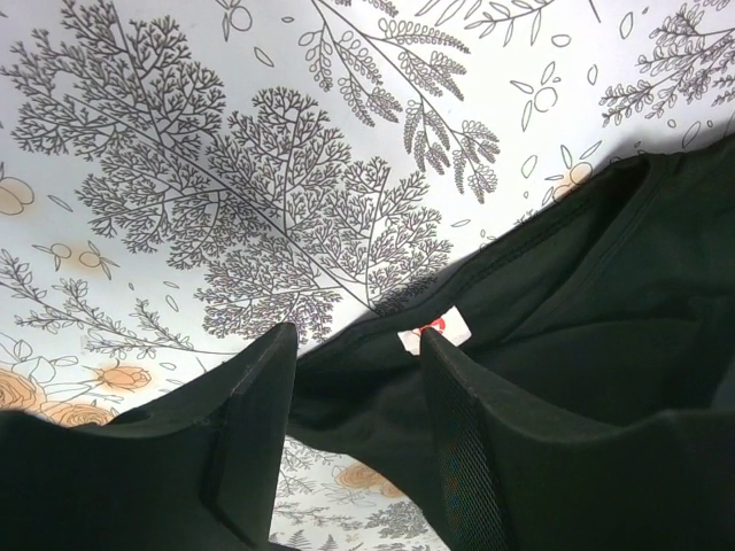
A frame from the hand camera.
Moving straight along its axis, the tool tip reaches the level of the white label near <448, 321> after 0.03 m.
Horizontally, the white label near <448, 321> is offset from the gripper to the right.
